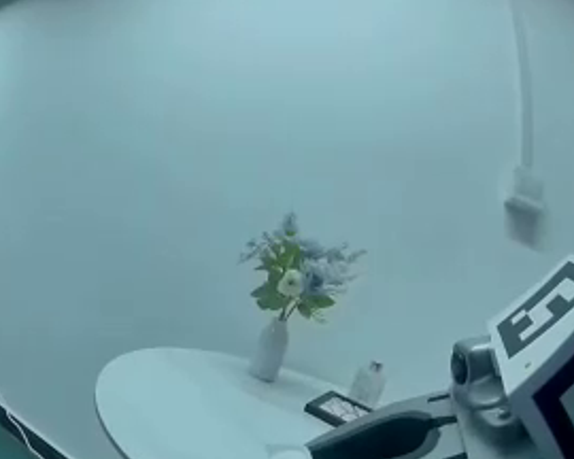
> Compute the depth of the surface at (x=290, y=326) in camera coordinates.
31.6 inches
> For this image, determine the depth of the surface at (x=281, y=234).
23.0 inches
> Which one is farther, camera-wise: the surface at (x=200, y=247) or the surface at (x=207, y=406)?
the surface at (x=200, y=247)
